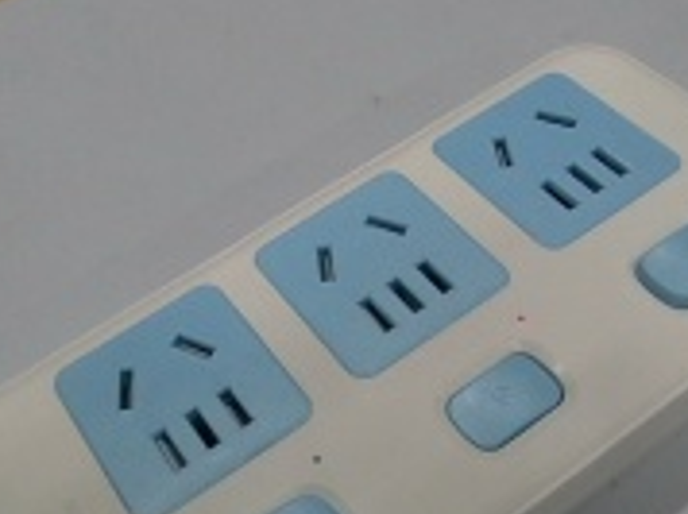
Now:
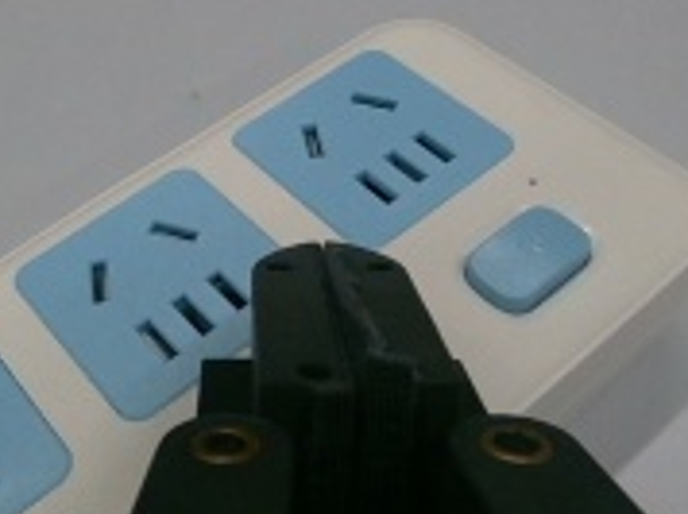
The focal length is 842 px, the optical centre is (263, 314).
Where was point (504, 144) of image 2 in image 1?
[672, 162]
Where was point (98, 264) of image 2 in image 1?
[324, 249]
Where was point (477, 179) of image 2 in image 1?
[648, 192]
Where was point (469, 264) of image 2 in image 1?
[641, 265]
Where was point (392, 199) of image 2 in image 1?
[573, 205]
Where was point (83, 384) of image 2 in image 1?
[317, 346]
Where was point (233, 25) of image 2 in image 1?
[408, 34]
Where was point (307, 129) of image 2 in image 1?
[497, 141]
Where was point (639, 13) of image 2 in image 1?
out of view
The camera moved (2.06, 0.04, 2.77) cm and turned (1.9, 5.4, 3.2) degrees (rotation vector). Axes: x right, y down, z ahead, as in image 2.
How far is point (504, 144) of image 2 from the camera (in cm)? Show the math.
Same point in image 1: (672, 162)
Lens distortion: small
Corrected for the turn = (672, 162) rotated by (-1.9, -5.4, -3.2) degrees = (568, 177)
Parallax in x = 568 - 504 = 64 px
Pixels from centre = 568 - 263 = 305 px
Depth = (focal length * move right - pixels from centre * move ahead) / parallax = (842 * 2.06 - 305 * 2.77) / 64 = (1734.52 - 844.85) / 64 = 889.67 / 64 = 13.9 cm
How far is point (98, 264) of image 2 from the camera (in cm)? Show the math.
Same point in image 1: (324, 249)
Lens distortion: small
Corrected for the turn = (324, 249) rotated by (-1.9, -5.4, -3.2) degrees = (242, 276)
Parallax in x = 242 - 98 = 144 px
Pixels from centre = 242 - 263 = -21 px
Depth = (focal length * move right - pixels from centre * move ahead) / parallax = (842 * 2.06 - (-21) * 2.77) / 144 = (1734.52 - (-58.17)) / 144 = 1792.69 / 144 = 12.4 cm
